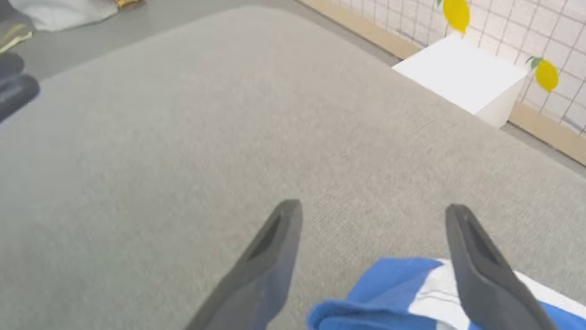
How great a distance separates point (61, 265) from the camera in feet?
0.976

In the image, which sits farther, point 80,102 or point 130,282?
point 80,102

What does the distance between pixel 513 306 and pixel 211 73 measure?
0.426 m

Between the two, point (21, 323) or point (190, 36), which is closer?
point (21, 323)

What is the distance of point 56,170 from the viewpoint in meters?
0.367

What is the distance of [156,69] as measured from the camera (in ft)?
1.546

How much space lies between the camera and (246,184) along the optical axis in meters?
0.319

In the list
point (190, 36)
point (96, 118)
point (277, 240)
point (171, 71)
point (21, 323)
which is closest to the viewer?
point (277, 240)

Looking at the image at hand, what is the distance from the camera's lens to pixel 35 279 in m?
0.294

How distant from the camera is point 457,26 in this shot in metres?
0.830

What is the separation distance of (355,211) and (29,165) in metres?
0.306

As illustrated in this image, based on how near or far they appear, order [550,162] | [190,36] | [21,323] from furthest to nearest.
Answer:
1. [190,36]
2. [550,162]
3. [21,323]

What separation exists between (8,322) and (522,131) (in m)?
0.944

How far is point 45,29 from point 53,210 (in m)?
1.325

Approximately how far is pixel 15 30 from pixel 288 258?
5.547 feet

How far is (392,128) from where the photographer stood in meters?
0.351

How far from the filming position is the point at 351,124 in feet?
1.178

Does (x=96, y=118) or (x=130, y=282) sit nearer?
(x=130, y=282)

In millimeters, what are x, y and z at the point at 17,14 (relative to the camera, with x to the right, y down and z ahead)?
(-996, -549, 1502)

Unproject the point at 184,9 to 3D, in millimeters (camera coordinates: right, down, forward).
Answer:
(-374, -552, 1392)

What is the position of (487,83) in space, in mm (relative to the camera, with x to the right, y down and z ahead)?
(412, -176, 725)

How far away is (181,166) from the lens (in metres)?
0.345

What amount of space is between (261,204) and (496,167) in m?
0.210
